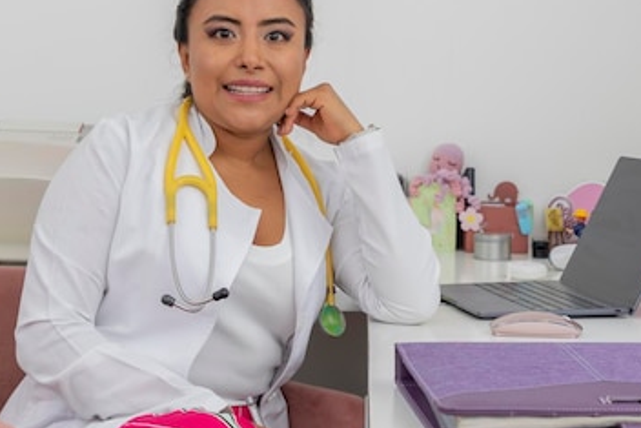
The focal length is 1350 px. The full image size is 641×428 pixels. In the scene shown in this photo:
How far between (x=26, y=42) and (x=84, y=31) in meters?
0.11

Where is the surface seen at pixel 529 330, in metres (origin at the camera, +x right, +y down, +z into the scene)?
(0.25, 0.14, 1.64)

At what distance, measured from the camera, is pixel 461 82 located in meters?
2.63

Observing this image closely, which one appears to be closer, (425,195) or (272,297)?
(272,297)

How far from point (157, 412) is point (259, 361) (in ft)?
0.75

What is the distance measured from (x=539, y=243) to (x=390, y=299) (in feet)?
2.83

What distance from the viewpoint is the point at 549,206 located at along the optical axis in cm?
261

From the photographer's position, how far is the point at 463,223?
255 centimetres

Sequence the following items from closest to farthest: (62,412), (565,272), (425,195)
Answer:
(62,412)
(565,272)
(425,195)

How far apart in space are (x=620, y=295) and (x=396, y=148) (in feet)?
2.85

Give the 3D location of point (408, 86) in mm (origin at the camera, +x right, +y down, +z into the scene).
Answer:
(172, -249, 2633)

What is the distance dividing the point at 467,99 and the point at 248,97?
90 centimetres

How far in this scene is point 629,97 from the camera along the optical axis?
8.63ft

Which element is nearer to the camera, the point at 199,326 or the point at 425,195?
the point at 199,326

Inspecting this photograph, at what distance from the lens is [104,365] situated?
1705 mm

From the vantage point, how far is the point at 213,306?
179cm

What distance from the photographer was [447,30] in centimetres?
263

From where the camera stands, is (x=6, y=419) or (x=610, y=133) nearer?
(x=6, y=419)

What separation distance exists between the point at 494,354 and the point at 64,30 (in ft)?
5.07

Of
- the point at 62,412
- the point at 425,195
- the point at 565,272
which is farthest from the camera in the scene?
the point at 425,195

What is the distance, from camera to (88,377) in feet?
5.58

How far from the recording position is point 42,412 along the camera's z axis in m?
1.78

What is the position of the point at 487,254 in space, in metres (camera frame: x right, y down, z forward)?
(0.30, 0.07, 2.45)
